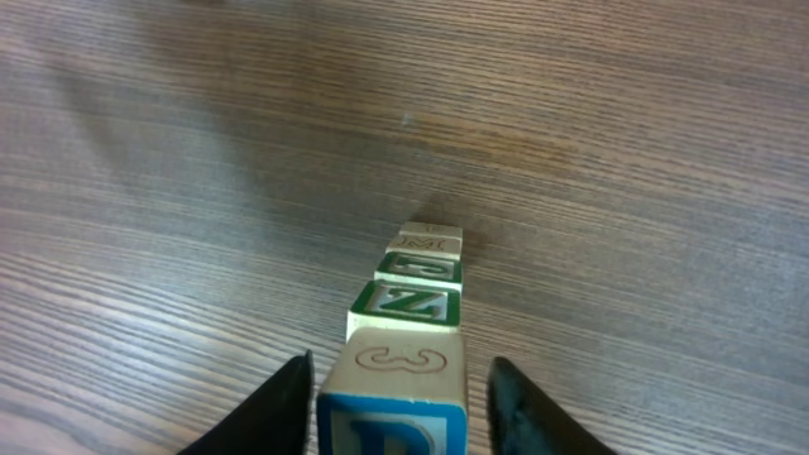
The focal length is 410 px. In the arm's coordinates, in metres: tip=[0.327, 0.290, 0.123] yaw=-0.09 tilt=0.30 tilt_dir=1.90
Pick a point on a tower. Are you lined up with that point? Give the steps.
Tower: at (395, 331)
Spot straight below the gripper: (399, 377)
Error right in the picture ≈ -0.003 m
Error up in the picture ≈ 0.006 m
Picture right, in the arm's axes = (cos(yaw), sin(yaw)) = (cos(-0.09), sin(-0.09)) = (0.996, -0.090)
Picture up, in the arm's axes = (-sin(yaw), cos(yaw)) = (0.090, 0.996)
Move = error right · picture right + error up · picture up = -0.003 · (0.996, -0.090) + 0.006 · (0.090, 0.996) = (-0.002, 0.006) m
New position = tip + move = (0.327, 0.290) + (-0.002, 0.006) = (0.325, 0.296) m
Length of the move = √((-0.002)² + 0.006²) = 0.006 m
Lined up (within 0.02 m)? 0.006 < 0.02, so yes
